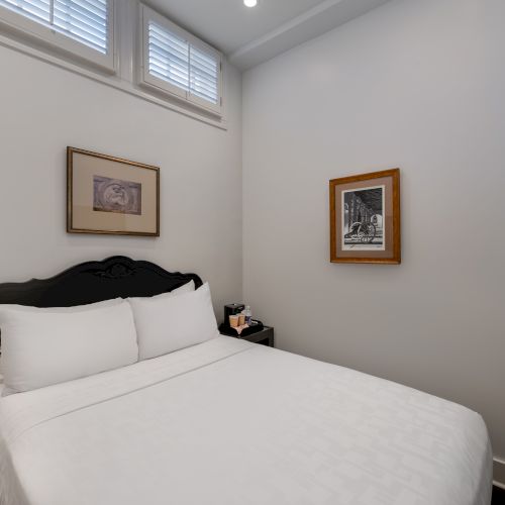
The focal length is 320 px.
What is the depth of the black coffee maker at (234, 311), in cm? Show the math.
Edges: (228, 303), (228, 324)
True size: about 18.4 cm
Size in pixels = 324 - 303 = 21 px
Depth = focal length * true size / size in pixels = 320 * 18.4 / 21 = 280.4 cm
